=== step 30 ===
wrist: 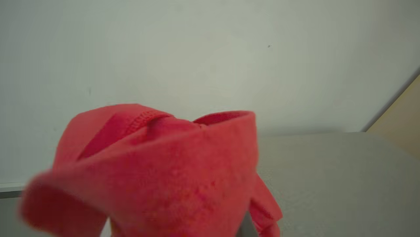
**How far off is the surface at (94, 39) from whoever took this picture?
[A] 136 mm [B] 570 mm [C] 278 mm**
[C]

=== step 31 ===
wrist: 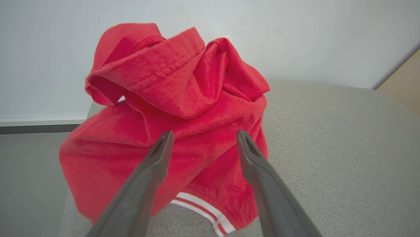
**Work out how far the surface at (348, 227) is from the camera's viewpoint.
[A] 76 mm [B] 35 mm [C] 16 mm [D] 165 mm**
[D]

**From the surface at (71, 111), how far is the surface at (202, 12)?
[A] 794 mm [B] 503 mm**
[B]

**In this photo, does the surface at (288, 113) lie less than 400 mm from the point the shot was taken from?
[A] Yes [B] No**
[A]

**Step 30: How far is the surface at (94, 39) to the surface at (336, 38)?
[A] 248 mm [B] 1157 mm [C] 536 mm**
[C]

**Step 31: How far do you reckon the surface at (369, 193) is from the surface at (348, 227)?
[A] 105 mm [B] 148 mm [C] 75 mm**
[C]

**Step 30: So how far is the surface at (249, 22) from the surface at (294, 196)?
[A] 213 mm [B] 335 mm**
[B]

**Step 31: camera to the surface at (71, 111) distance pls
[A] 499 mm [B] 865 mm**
[A]

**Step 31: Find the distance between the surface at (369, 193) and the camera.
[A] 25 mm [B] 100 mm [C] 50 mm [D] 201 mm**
[D]

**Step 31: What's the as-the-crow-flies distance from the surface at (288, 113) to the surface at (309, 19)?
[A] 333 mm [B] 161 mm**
[A]

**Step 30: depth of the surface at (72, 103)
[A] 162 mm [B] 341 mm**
[B]

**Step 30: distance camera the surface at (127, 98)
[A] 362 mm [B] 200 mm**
[A]

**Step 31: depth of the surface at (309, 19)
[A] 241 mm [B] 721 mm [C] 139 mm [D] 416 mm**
[D]

